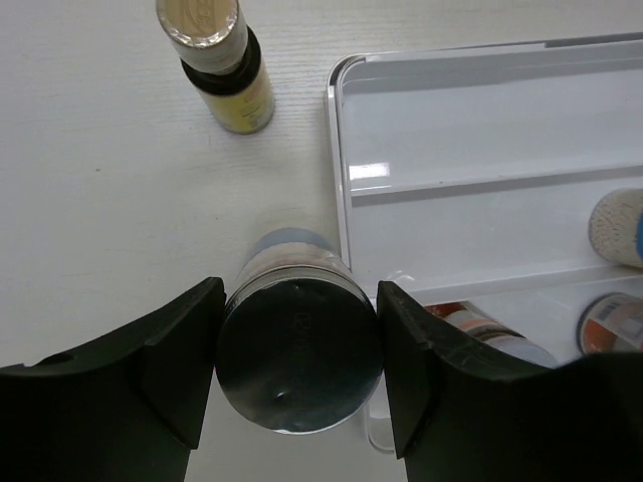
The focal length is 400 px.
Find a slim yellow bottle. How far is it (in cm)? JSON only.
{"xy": [217, 47], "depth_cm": 13.8}
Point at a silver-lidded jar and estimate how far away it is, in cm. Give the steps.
Pixel: (299, 341)
Edge pixels: (228, 304), (380, 367)
Apparent span = √((380 − 228)² + (367 − 304)²) = 165 px
Physical span ≈ 5.3 cm
Depth = focal length × physical span ÷ apparent span = 400 × 5.3 ÷ 165 = 12.8 cm
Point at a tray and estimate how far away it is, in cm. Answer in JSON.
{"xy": [478, 155], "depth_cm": 29.1}
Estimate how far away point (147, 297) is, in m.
0.293
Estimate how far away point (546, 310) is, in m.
0.314
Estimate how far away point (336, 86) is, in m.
0.240
